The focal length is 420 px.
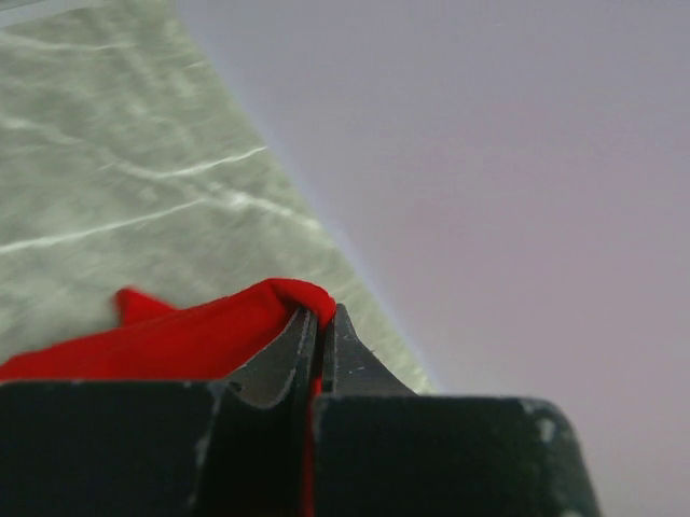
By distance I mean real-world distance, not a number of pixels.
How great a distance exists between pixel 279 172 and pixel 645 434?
0.992 ft

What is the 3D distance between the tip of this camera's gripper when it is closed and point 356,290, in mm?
175

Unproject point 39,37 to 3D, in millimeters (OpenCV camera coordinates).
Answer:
(-156, -115, 215)

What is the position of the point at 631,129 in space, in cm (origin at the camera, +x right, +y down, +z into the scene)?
(12.3, -5.6, 17.8)

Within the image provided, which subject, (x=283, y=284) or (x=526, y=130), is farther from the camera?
(x=526, y=130)

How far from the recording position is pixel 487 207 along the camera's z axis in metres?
0.240

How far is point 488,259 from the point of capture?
26.2cm

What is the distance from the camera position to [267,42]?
25.5 cm

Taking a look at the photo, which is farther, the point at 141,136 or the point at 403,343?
the point at 403,343

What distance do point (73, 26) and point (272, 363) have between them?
24.0cm

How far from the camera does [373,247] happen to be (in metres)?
0.313

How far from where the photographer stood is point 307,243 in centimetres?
30.1

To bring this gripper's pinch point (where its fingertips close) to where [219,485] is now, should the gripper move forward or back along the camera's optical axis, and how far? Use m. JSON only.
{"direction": "back", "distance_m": 0.111}

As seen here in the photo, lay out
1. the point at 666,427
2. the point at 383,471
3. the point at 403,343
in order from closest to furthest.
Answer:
the point at 383,471, the point at 666,427, the point at 403,343

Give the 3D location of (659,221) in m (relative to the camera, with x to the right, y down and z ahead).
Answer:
(0.147, -0.019, 0.194)

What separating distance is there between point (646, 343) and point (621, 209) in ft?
0.288

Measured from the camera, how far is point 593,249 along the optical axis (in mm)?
220

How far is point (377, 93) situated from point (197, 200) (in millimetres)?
123

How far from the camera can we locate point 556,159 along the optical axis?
0.203 meters

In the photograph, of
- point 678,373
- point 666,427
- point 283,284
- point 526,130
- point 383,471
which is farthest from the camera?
point 666,427

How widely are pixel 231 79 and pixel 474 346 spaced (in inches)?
10.10

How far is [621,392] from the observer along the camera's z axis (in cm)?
26.6

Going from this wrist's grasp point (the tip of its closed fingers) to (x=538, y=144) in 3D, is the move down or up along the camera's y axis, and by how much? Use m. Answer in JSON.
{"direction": "up", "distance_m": 0.074}

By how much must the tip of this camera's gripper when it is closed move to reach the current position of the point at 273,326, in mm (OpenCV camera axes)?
(-24, 10, 29)

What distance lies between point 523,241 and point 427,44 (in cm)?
11.9

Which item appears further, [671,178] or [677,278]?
[677,278]

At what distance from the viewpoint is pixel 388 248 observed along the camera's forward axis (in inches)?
12.01
